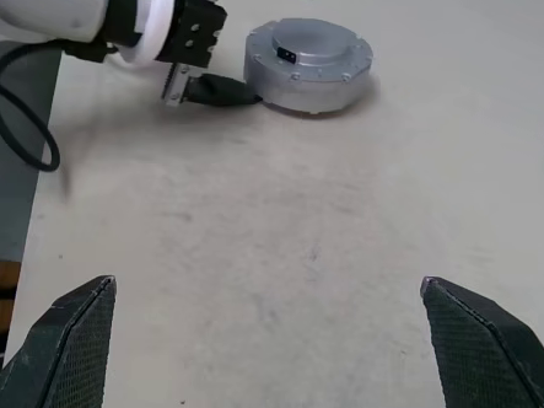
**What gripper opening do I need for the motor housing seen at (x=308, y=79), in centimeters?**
Approximately 8.8 cm.

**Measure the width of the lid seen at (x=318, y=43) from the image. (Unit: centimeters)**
Approximately 8.9 cm.

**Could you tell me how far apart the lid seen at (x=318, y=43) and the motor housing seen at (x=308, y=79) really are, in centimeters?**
Approximately 3.7 cm.

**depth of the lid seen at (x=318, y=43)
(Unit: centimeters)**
Approximately 34.5 cm.

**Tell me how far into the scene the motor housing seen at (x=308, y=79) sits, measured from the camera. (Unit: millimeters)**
Approximately 327 mm.

